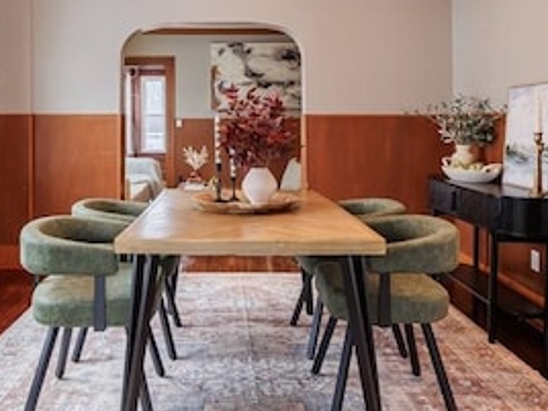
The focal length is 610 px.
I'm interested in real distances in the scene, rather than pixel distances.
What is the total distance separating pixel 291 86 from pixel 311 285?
6019 millimetres

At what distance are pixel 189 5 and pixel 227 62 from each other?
4.45m

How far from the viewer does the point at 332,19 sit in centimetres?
504

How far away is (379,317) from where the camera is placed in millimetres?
2406

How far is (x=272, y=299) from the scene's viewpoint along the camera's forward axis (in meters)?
4.21

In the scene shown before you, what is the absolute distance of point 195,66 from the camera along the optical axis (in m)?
9.56

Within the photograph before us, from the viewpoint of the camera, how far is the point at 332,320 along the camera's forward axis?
2.77 meters

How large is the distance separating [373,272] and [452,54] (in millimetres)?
3252

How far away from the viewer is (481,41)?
4.54 metres

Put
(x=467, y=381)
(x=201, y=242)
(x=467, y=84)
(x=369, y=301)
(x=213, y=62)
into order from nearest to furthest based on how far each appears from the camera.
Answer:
(x=201, y=242)
(x=369, y=301)
(x=467, y=381)
(x=467, y=84)
(x=213, y=62)

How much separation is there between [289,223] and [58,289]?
95 cm

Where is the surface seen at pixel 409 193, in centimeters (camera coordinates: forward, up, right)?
(527, 13, 114)

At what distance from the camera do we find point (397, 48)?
201 inches

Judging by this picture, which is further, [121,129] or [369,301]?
[121,129]

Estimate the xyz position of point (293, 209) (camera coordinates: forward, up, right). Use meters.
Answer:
(2.81, -0.01, 0.08)

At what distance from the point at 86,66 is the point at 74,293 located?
10.0ft

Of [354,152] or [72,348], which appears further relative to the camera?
[354,152]

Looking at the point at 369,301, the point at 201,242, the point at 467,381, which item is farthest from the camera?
the point at 467,381

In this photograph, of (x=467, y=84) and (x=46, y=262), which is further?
(x=467, y=84)

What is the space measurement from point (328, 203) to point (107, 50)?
280cm

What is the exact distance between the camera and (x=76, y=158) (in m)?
5.03

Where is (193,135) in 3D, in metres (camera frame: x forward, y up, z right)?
(9.78, 1.16, -1.33)

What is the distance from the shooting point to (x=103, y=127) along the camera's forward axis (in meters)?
5.00
